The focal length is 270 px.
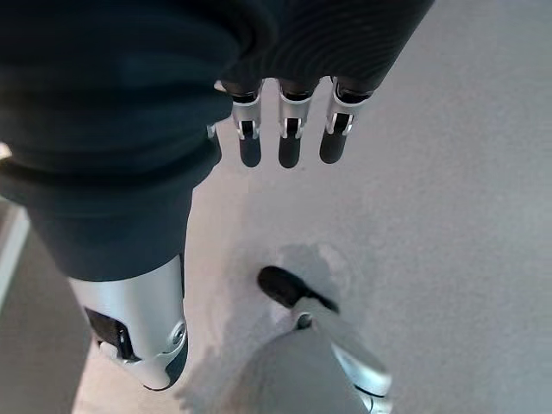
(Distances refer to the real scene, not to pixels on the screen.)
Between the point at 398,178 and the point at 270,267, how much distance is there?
0.36 m

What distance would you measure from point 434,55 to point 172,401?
1034 mm

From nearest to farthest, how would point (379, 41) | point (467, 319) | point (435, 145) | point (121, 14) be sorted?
point (121, 14)
point (379, 41)
point (467, 319)
point (435, 145)

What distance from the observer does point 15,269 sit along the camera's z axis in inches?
28.37

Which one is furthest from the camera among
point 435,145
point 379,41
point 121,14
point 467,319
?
point 435,145

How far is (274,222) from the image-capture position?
658 millimetres

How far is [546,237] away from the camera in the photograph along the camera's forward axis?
0.56 meters

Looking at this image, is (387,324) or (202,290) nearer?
(387,324)

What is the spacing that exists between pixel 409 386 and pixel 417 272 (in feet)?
0.75

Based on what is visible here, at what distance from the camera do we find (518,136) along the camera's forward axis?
61.1 cm

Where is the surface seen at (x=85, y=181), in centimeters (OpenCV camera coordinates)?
(-4.0, -0.9, 6.3)

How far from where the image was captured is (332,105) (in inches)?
5.96

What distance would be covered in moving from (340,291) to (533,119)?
591 mm

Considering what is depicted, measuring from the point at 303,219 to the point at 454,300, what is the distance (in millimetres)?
355

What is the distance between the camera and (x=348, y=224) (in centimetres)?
63.1

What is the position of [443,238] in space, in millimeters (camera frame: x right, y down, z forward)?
(393, 41, 592)

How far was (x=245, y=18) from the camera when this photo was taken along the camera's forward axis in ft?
0.20

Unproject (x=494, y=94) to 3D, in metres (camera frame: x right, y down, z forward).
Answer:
(0.546, -0.295, 0.638)

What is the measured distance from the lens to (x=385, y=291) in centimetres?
58.9

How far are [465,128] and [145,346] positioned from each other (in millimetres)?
777

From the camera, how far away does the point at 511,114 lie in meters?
0.62

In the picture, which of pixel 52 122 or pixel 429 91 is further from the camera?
pixel 429 91

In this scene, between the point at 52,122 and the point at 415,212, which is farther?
the point at 415,212
